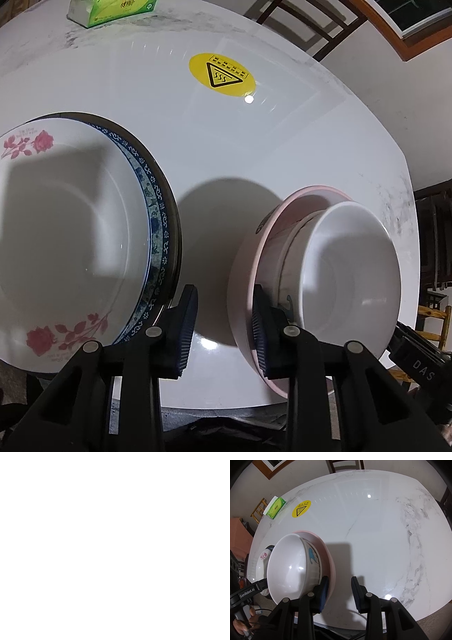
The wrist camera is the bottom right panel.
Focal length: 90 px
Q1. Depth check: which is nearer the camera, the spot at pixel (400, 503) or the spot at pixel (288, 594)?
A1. spot at pixel (288, 594)

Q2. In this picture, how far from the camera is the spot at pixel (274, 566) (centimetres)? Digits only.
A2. 13

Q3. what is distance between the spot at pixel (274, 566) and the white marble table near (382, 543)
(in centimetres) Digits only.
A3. 23

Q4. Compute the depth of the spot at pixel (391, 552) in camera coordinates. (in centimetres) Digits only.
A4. 16

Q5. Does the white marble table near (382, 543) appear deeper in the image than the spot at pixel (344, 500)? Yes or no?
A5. no

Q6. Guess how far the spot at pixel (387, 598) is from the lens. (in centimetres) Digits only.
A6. 14

